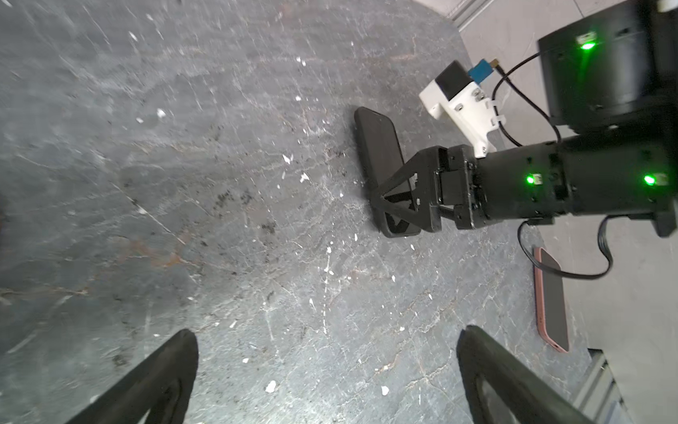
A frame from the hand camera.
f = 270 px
camera to the surface at x=601, y=93 longer than camera to the worktop at pixel x=195, y=154? Write 1 for yes and 0 for no.
0
What's the depth of the surface at x=197, y=101 in this frame, in cm? Digits only.
23.0
Pick the farther one: the surface at x=53, y=176 or the surface at x=342, y=21.
surface at x=342, y=21
Depth of the surface at x=351, y=1 minus depth of the surface at x=576, y=31, in cm? Digits only.
24.5
Tell me the distance from the viewpoint to the surface at x=449, y=309. Answer in cm. Digits only.
34.0
